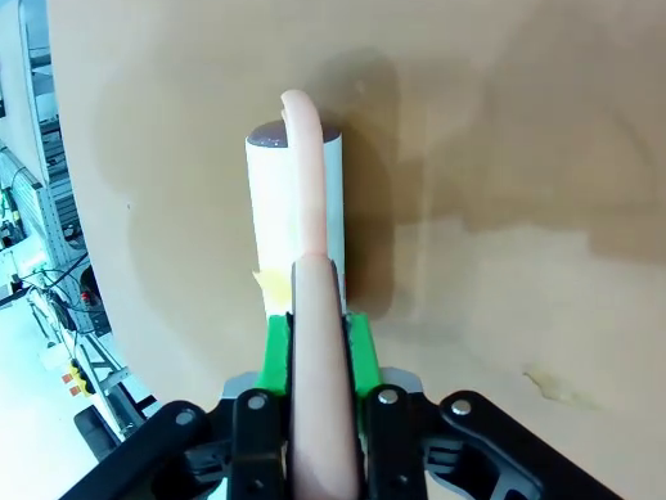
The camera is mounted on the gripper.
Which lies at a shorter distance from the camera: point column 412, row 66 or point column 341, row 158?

point column 412, row 66

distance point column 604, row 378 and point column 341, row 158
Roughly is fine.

roughly 16 cm

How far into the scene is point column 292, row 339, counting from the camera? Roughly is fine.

roughly 15 cm

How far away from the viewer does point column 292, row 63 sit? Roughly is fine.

roughly 22 cm

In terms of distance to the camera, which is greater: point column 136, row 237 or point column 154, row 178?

point column 136, row 237

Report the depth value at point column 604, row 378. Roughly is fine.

roughly 17 cm

